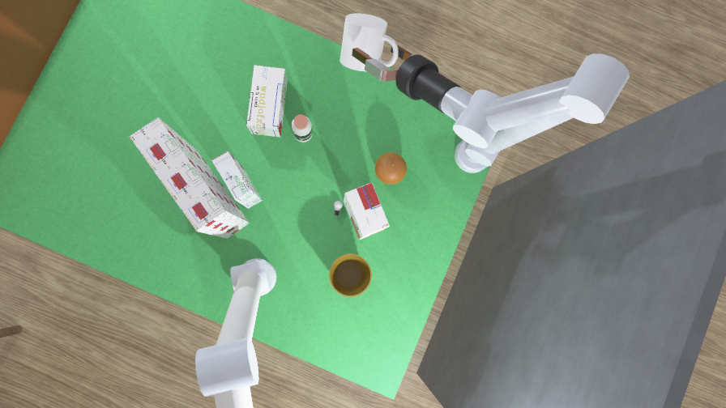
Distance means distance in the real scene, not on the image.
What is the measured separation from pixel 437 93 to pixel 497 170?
3.806ft

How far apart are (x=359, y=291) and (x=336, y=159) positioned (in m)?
0.307

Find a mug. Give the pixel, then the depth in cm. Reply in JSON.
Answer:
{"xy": [365, 40], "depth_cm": 102.5}

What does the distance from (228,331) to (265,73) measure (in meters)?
0.617

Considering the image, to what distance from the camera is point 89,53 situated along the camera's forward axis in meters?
1.242

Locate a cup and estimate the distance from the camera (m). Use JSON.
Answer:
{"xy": [350, 275], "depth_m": 1.220}

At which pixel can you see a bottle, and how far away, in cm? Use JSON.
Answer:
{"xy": [301, 128], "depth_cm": 114.8}

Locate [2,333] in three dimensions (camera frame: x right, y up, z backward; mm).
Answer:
(-1144, -413, -1723)

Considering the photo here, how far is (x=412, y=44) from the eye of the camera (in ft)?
6.644

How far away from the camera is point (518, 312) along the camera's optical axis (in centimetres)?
122.0

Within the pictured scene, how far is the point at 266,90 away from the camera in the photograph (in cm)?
117.9

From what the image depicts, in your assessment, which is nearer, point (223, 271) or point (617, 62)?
point (617, 62)

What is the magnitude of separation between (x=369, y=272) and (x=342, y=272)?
8.6 centimetres

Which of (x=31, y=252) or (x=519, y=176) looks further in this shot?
(x=31, y=252)

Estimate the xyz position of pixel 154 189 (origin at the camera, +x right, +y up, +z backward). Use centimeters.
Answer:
(-46.9, 3.4, -121.8)

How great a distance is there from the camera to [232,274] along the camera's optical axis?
1.076 m

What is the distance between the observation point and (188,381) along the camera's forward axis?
6.060 ft

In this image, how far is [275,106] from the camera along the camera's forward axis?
117.7cm

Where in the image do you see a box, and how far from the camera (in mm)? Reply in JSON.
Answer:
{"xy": [237, 180], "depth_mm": 1053}

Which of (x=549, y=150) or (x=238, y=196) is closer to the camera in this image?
(x=238, y=196)

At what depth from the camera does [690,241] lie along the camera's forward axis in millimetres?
730
